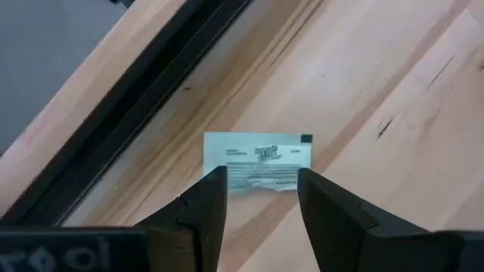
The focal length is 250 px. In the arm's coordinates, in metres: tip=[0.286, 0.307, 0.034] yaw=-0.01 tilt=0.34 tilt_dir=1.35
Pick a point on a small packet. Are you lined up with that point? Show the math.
Small packet: at (265, 157)
Where the gripper would land: (256, 168)
Gap right in the image ≈ 0.005 m
Gap up in the image ≈ 0.007 m
Image right, in the arm's axes = (cos(yaw), sin(yaw)) = (cos(-0.01), sin(-0.01)) = (1.000, -0.010)
Image up, in the arm's axes = (-sin(yaw), cos(yaw)) = (0.010, 1.000)
Move = gap right × image right + gap up × image up = 0.005 × (1.000, -0.010) + 0.007 × (0.010, 1.000) = (0.005, 0.007) m
Goal = tip + move = (0.286, 0.307) + (0.005, 0.007) = (0.291, 0.314) m
Distance to move = √(0.005² + 0.007²) = 0.009 m
Lined up (within 0.02 m)? 0.009 < 0.02, so yes
